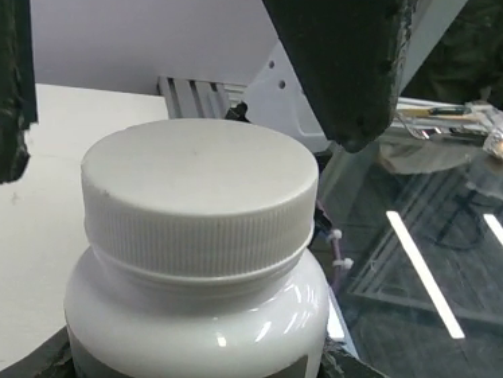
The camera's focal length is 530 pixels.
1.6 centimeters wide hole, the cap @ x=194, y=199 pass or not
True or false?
false
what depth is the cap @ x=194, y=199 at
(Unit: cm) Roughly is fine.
8 centimeters
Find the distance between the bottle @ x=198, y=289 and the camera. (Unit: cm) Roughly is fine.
8 centimeters
